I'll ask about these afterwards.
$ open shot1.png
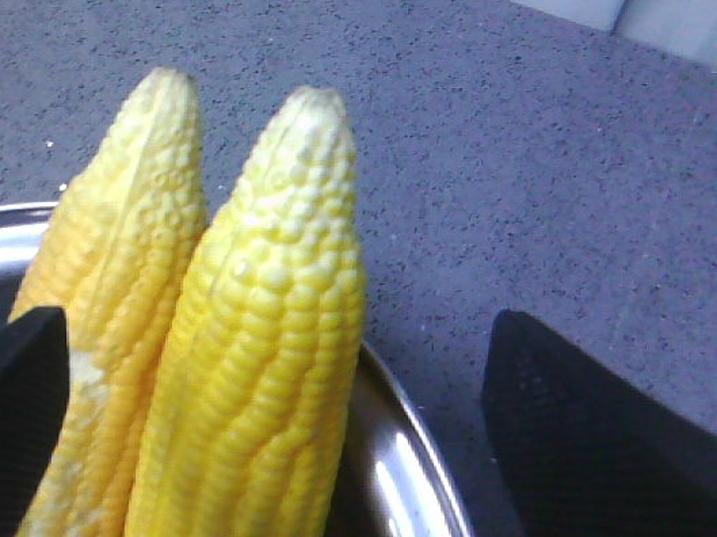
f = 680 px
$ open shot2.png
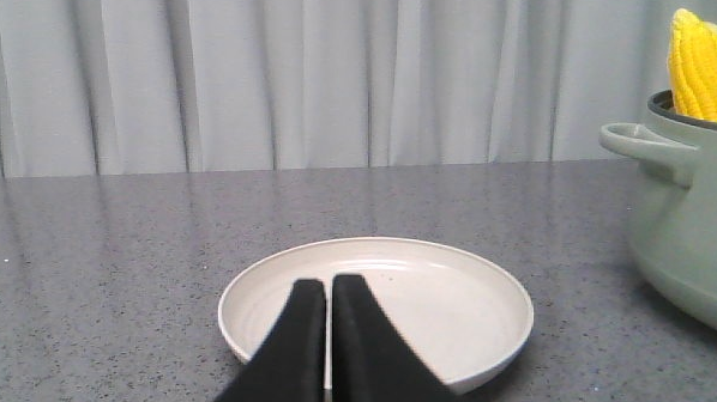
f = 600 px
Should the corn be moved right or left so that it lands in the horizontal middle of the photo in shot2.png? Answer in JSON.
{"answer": "left"}
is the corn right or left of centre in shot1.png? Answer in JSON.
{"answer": "left"}
